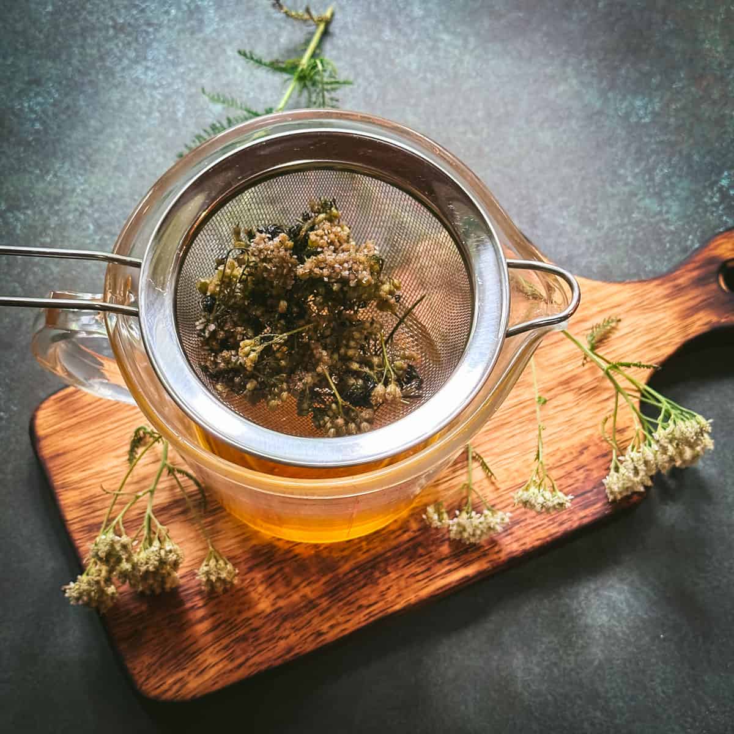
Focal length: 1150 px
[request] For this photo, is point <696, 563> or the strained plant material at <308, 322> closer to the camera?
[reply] It's the strained plant material at <308, 322>.
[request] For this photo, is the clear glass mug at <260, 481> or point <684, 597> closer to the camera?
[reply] It's the clear glass mug at <260, 481>.
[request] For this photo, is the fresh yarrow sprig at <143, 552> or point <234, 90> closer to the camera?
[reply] It's the fresh yarrow sprig at <143, 552>.
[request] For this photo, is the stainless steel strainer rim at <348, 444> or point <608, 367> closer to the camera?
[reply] It's the stainless steel strainer rim at <348, 444>.
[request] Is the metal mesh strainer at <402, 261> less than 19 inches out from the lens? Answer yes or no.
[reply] Yes
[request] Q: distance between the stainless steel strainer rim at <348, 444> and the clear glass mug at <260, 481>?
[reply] Best guess: 0.022 meters.
